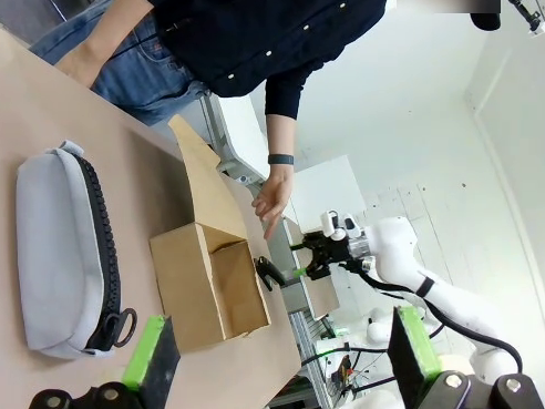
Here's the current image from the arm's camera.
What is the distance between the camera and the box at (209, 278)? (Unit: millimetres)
567 millimetres
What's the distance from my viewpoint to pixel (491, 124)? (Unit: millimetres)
3060 millimetres
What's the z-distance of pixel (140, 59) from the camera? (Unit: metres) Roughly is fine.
0.71 metres
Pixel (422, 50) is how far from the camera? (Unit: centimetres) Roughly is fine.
258 centimetres
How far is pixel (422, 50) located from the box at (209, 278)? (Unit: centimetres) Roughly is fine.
262 centimetres
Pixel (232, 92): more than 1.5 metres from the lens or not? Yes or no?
no
